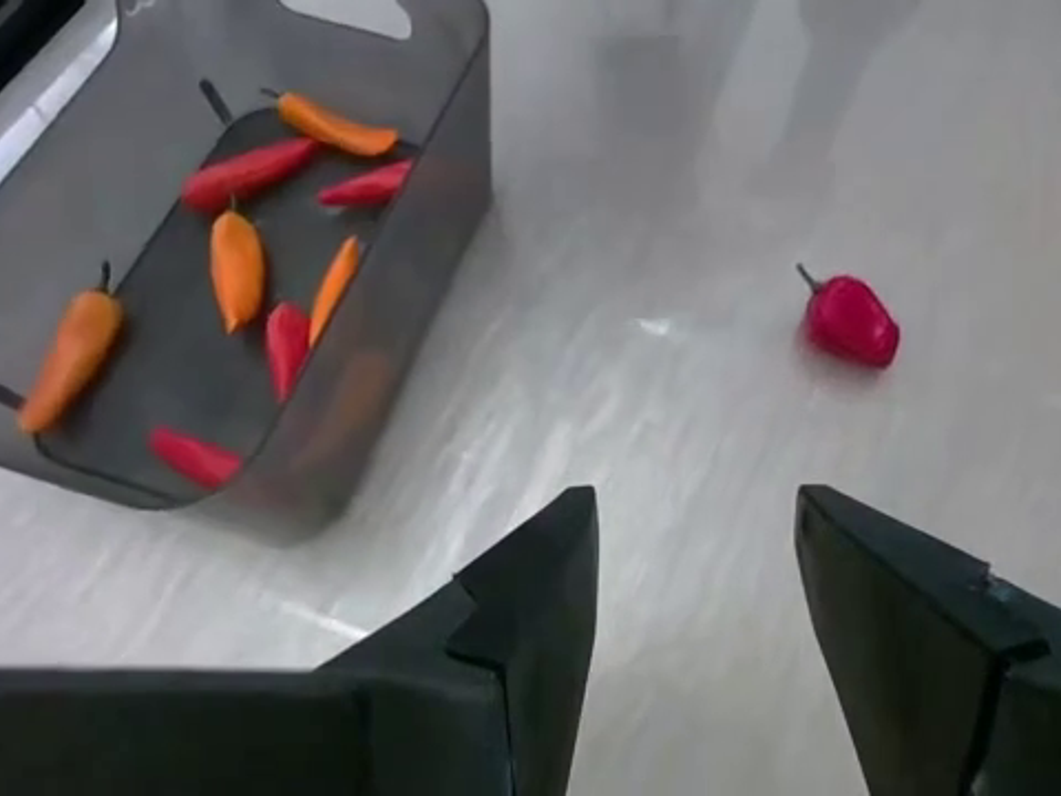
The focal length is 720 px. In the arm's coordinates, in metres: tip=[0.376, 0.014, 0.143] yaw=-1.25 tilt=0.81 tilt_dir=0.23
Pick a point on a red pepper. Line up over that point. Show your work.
Red pepper: pixel (242, 175)
Spot straight below the gripper: (623, 651)
Gap right in the picture ≈ -0.157 m
Gap up in the picture ≈ 0.181 m
Picture right, in the arm's axes = (cos(yaw), sin(yaw)) = (cos(-1.25), sin(-1.25)) = (0.315, -0.949)
Picture up, in the arm's axes = (-sin(yaw), cos(yaw)) = (0.949, 0.315)
Move = gap right · picture right + gap up · picture up = -0.157 · (0.315, -0.949) + 0.181 · (0.949, 0.315) = (0.122, 0.206) m
New position = tip + move = (0.376, 0.014) + (0.122, 0.206) = (0.498, 0.220) m
Length of the move = √(0.122² + 0.206²) = 0.239 m
Lined up before moving (within 0.02 m)? 0.239 ≥ 0.02, so no
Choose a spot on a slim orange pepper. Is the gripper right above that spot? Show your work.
Slim orange pepper: pixel (237, 253)
Spot straight below the gripper: (623, 651)
Gap right in the picture ≈ -0.148 m
Gap up in the picture ≈ 0.140 m
Picture right, in the arm's axes = (cos(yaw), sin(yaw)) = (cos(-1.25), sin(-1.25)) = (0.315, -0.949)
Picture up, in the arm's axes = (-sin(yaw), cos(yaw)) = (0.949, 0.315)
Move = gap right · picture right + gap up · picture up = -0.148 · (0.315, -0.949) + 0.140 · (0.949, 0.315) = (0.086, 0.185) m
New position = tip + move = (0.376, 0.014) + (0.086, 0.185) = (0.462, 0.199) m
Length of the move = √(0.086² + 0.185²) = 0.204 m
Lined up (within 0.02 m)? 0.204 ≥ 0.02, so no
